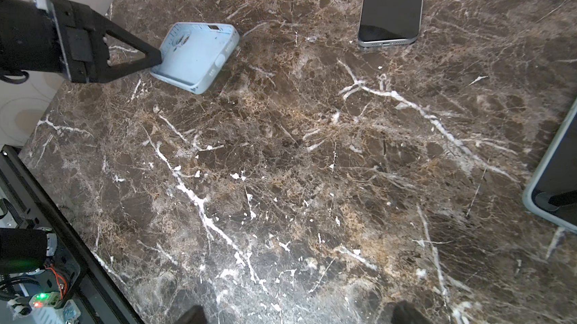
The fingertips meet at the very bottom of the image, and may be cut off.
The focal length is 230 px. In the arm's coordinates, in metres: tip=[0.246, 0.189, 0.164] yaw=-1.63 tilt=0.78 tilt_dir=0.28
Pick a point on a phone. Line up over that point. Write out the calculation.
Phone: pixel (392, 5)
Going straight down, the gripper lands at: (343, 277)
Offset right in the image ~ 0.075 m
Offset up in the image ~ 0.299 m
Image right, in the arm's axes = (cos(yaw), sin(yaw)) = (cos(-1.63), sin(-1.63)) = (-0.059, -0.998)
Image up, in the arm's axes = (-sin(yaw), cos(yaw)) = (0.998, -0.059)
Move = offset right * image right + offset up * image up = 0.075 * (-0.059, -0.998) + 0.299 * (0.998, -0.059) = (0.294, -0.092) m
Goal = tip + move = (0.246, 0.189) + (0.294, -0.092) = (0.540, 0.097) m
Length of the move = sqrt(0.294**2 + (-0.092)**2) = 0.308 m
Lined up already (within 0.02 m)? 0.308 >= 0.02, so no
